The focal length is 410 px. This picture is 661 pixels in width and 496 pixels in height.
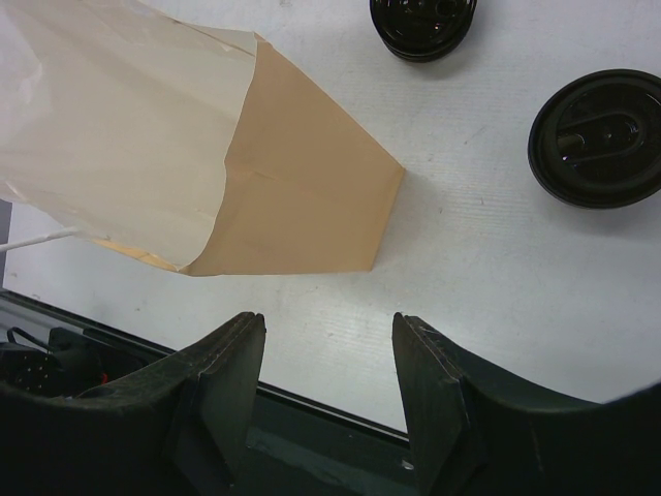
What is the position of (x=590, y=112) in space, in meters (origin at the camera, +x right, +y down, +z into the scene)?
(0.165, -0.085, 0.253)

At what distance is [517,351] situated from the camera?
1.192 ft

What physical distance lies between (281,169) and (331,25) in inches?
12.19

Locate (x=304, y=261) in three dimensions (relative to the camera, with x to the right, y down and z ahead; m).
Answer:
(-0.017, 0.011, 0.278)

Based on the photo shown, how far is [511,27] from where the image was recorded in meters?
0.371

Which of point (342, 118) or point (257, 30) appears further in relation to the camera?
point (257, 30)

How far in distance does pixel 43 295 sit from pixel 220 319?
0.352 metres

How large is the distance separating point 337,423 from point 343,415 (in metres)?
0.011

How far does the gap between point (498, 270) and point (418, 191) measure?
0.346 feet

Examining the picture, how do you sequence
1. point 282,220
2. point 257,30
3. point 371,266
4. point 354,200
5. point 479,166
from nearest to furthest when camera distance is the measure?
point 282,220
point 354,200
point 479,166
point 371,266
point 257,30

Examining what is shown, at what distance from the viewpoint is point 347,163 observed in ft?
0.924

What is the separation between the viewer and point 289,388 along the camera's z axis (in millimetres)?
458

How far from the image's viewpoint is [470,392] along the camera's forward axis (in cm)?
7.2

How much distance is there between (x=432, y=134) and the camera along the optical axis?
399 millimetres

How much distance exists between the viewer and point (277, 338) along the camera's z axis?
46.6 cm

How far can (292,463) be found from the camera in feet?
1.489

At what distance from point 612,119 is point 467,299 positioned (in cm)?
19.1

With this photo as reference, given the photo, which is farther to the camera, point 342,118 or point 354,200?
point 354,200

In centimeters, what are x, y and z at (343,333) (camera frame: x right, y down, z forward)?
(1.6, 9.2, 43.3)

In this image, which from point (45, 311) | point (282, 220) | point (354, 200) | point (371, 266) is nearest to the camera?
point (282, 220)

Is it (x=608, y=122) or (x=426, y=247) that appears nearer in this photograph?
(x=608, y=122)

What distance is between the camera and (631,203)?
0.252m

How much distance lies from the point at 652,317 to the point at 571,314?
5.6cm
